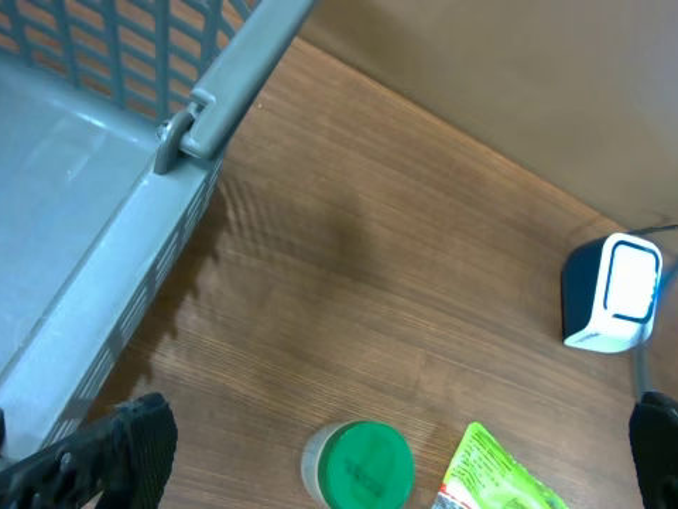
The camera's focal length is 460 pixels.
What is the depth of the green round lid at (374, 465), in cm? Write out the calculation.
Real size: about 6.7 cm
Edge pixels: (319, 465), (413, 465)
Size in pixels = 413 - 319 = 94 px
Depth = focal length * real size / size in pixels = 460 * 6.7 / 94 = 32.8 cm
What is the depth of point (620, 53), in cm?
42.4
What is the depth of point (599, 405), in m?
0.519
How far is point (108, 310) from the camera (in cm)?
12.3
